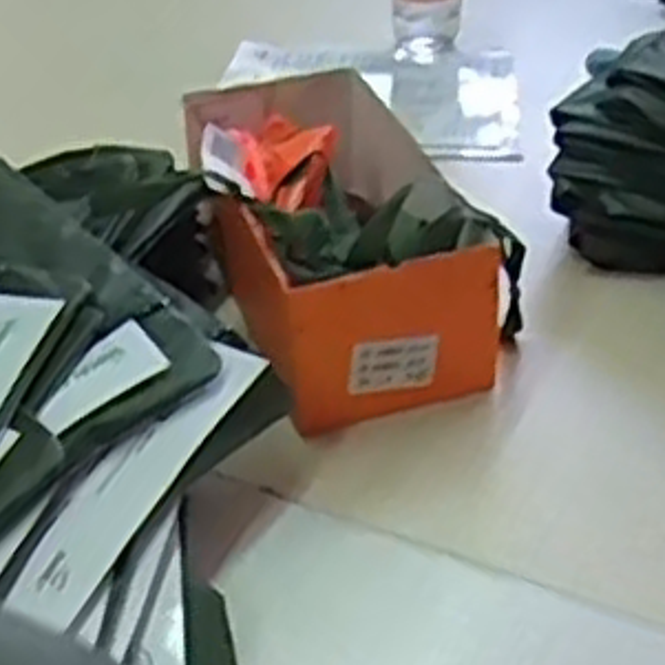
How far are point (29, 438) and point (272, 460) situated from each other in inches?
6.92

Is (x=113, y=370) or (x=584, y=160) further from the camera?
(x=584, y=160)

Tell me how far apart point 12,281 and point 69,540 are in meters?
0.185

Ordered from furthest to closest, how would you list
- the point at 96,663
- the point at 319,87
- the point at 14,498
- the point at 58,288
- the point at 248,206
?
1. the point at 319,87
2. the point at 248,206
3. the point at 58,288
4. the point at 14,498
5. the point at 96,663

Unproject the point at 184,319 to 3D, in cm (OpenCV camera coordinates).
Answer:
(-9.2, -0.9, 82.3)

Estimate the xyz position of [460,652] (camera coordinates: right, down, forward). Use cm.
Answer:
(7.0, 17.3, 72.7)

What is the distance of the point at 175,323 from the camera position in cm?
81.0

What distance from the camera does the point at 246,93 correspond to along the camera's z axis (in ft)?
3.462

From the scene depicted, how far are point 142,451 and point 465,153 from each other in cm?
57.7

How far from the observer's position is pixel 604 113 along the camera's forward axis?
1.042 meters

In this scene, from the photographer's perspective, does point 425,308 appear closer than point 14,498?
No

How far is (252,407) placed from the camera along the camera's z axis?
2.677 feet

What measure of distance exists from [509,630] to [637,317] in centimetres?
37.3

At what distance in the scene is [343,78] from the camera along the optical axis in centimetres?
103.7

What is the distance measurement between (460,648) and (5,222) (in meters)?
0.426

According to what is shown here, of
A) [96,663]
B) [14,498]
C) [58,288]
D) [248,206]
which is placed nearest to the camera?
[96,663]

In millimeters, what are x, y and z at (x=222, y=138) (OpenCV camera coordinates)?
(-79, -139, 935)

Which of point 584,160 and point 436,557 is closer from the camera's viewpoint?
point 436,557

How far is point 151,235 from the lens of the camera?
3.157 feet

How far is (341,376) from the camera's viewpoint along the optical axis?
34.28 inches

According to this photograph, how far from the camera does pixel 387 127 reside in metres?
0.996

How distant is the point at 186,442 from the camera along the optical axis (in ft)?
2.556

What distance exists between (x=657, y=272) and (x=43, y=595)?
55.6 cm
